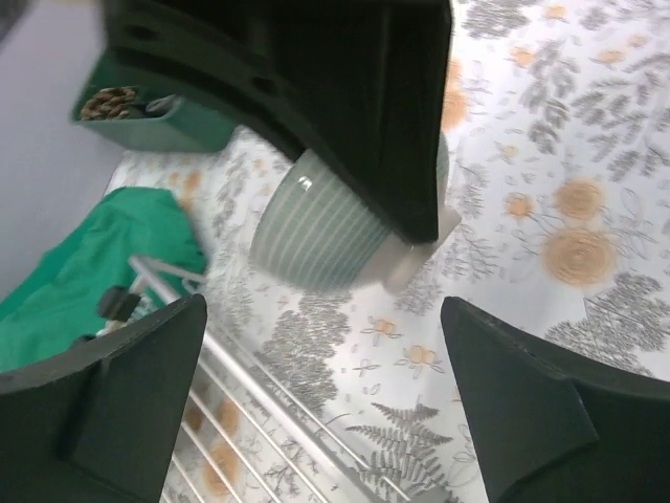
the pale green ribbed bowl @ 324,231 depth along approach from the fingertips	1.9 cm
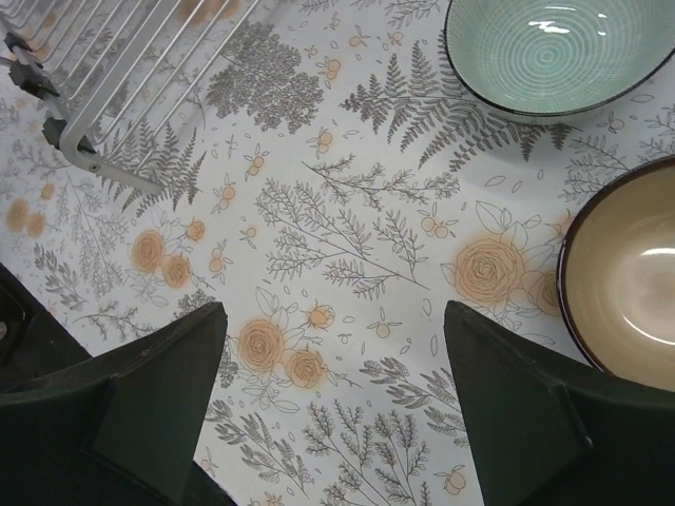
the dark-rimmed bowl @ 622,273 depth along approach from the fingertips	5.3 cm
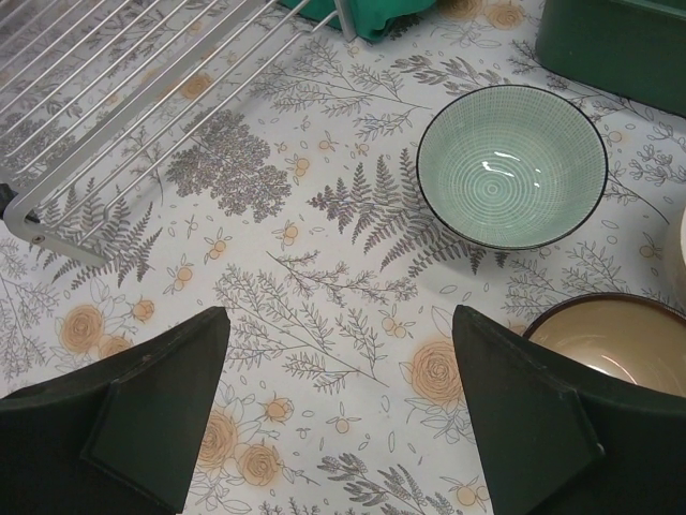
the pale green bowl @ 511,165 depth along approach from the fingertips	16.3 cm
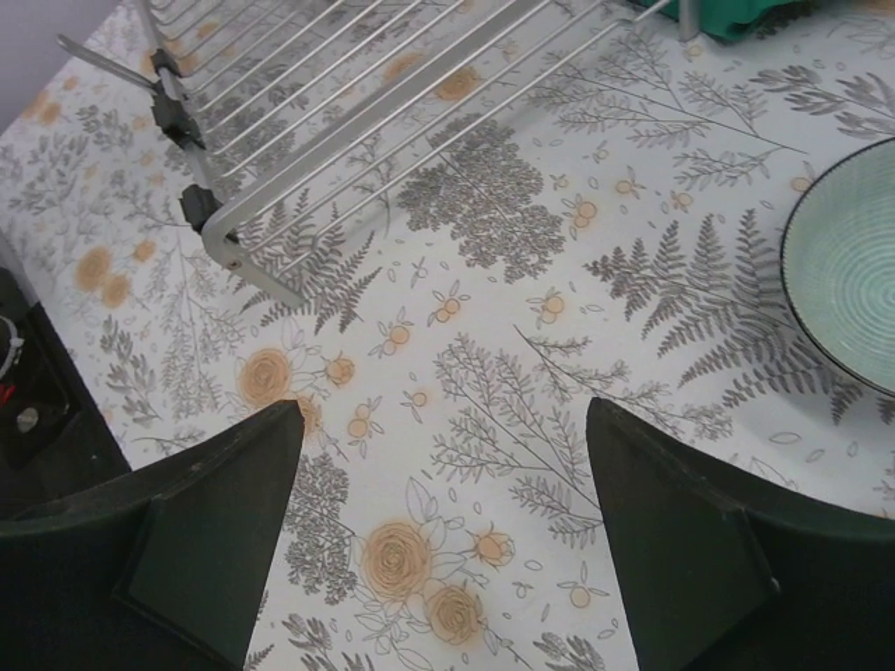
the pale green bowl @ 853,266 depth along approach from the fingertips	10.3 cm
